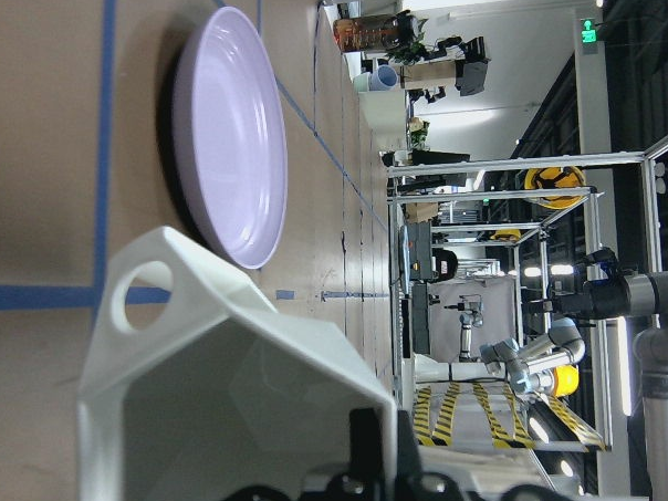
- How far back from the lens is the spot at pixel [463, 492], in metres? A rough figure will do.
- approximately 0.11m
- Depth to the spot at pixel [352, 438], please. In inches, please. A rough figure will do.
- approximately 6in
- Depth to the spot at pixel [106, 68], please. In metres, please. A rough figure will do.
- approximately 0.27m
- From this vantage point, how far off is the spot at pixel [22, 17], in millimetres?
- approximately 217mm
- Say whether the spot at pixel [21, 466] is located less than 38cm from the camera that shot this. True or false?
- true
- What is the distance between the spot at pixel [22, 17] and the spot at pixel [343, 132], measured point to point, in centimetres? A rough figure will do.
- approximately 81cm
